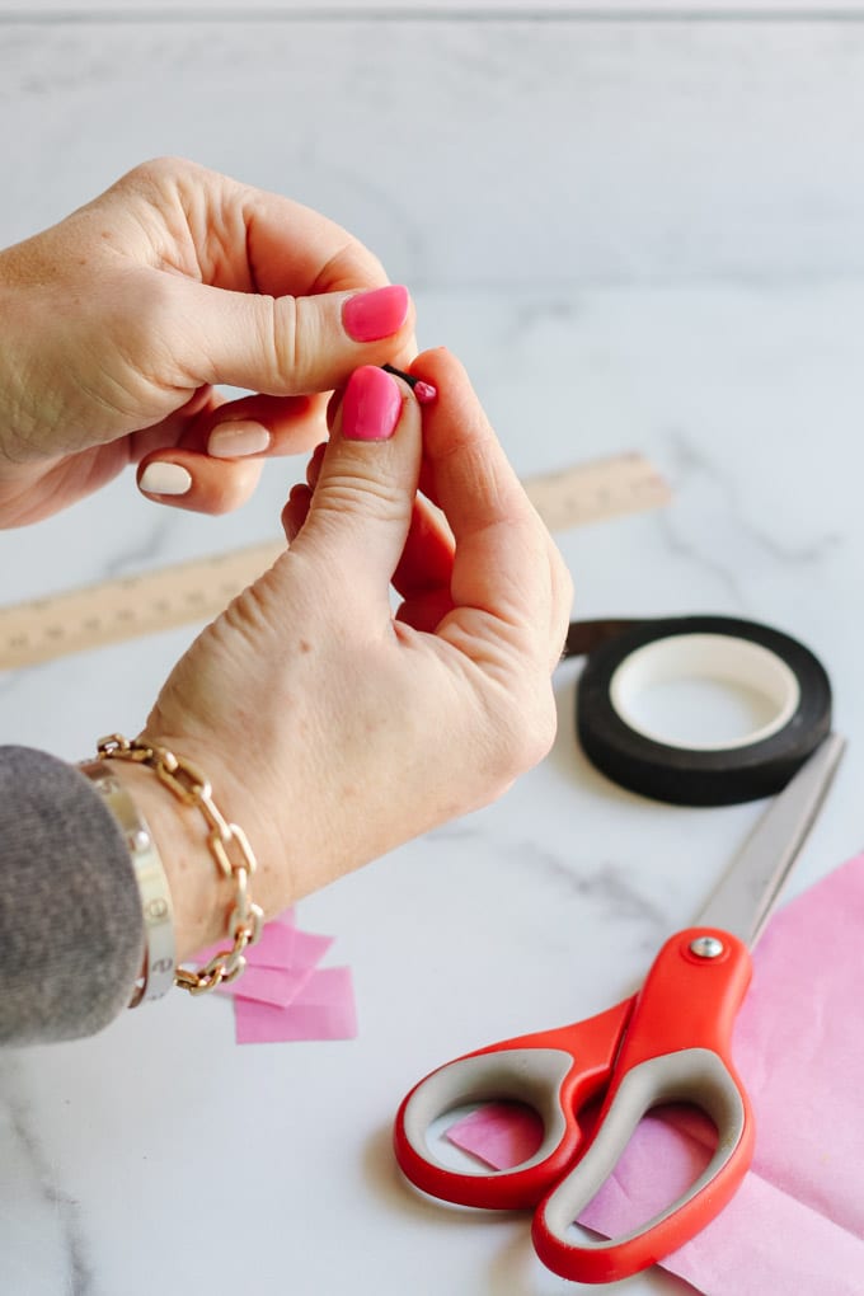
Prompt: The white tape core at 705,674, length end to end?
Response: around 6.8 cm

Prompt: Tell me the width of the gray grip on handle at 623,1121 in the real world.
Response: About 3.5 cm.

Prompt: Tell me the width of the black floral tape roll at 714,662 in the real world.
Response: Somewhere near 8.8 cm.

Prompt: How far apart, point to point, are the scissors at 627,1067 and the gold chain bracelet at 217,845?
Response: Just about 14.9 cm.

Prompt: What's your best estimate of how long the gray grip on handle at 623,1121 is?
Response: Best guess, 6.7 cm.

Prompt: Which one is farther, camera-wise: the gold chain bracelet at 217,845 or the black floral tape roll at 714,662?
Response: It's the black floral tape roll.

